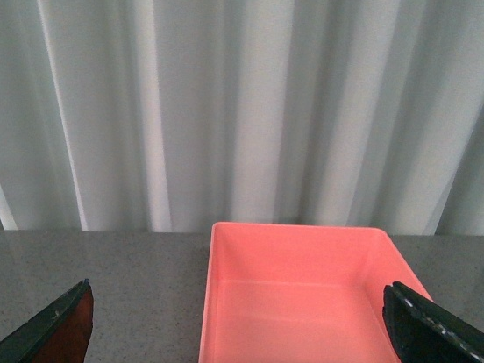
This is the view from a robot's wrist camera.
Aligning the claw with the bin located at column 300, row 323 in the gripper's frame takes 4.8 inches to the right and 11.7 inches down.
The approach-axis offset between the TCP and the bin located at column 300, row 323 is 10.2 inches.
